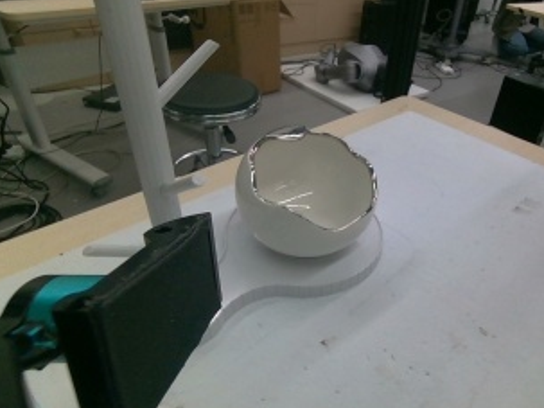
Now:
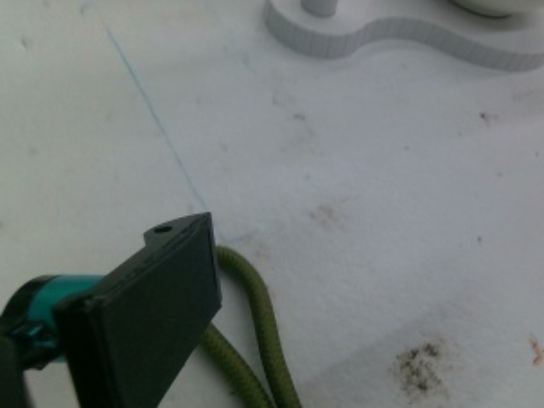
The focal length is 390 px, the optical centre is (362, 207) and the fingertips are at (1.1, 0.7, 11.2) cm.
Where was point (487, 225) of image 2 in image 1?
out of view
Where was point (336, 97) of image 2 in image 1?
[207, 378]
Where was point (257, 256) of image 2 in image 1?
out of view
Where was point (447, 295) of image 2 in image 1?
out of view
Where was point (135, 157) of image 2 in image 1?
out of view
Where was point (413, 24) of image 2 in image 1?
[261, 290]
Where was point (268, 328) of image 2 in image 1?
out of view
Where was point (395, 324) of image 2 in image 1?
out of view
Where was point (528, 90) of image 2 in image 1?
[361, 301]
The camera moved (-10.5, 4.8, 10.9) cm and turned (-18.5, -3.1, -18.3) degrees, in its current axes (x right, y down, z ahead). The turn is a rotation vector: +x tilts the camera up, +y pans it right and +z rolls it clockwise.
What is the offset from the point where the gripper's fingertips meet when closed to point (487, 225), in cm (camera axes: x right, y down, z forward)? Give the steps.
Same point in image 1: out of view, so can't triangulate
Estimated depth ≈ 19.2 cm
Right of the camera = (x - centre x) * depth / focal length = (487 - 362) * 19.2 / 390 = 6.2 cm
Down from the camera = (y - centre y) * depth / focal length = (225 - 207) * 19.2 / 390 = 0.9 cm
From the fingertips = (right, down, depth) - fingertips = (6.2, 0.9, 19.2) - (1.1, 0.7, 11.2) = (5.1, 0.2, 8.0) cm
Would closing now pinch that exact spot? no
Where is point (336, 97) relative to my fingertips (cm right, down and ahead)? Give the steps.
Same point in image 1: (207, 378)
Lens distortion: small
Without the rotation = (207, 378) rotated by (18.5, 3.1, 18.3) degrees = (217, 194)
Parallax in x = 217 - 336 = -119 px
Pixels from centre = 217 - 362 = -145 px
Depth = (focal length * move right - pixels from centre * move ahead) / parallax = (390 * (-10.5) - (-145) * 10.9) / (-119) = (-4095 - (-1580.5)) / (-119) = -2514.5 / (-119) = 21.1 cm
Right of the camera = (x - centre x) * depth / focal length = (336 - 362) * 21.1 / 390 = -1.4 cm
Down from the camera = (y - centre y) * depth / focal length = (97 - 207) * 21.1 / 390 = -6.0 cm
From the fingertips = (right, down, depth) - fingertips = (-1.4, -6.0, 21.1) - (1.1, 0.7, 11.2) = (-2.5, -6.7, 9.9) cm
Would closing now pinch that exact spot? no
